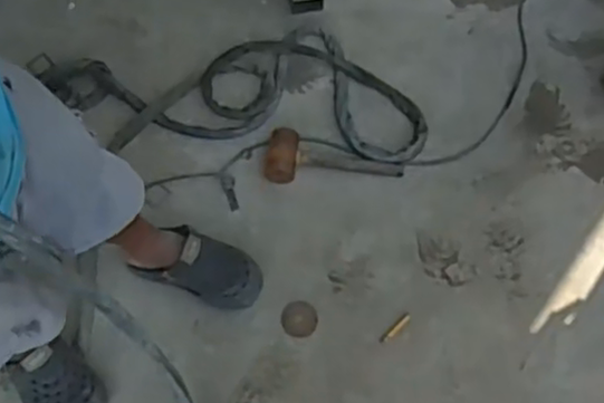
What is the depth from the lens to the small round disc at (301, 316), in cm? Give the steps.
Edge pixels: (280, 318), (318, 318)
True span parallel to the image plane ≈ 7.2 cm
Span in the image = 318 - 280 = 38 px
Focal length ≈ 760 px
Distance = focal length * true span / span in the image = 760 * 7.2 / 38 = 144.0 cm
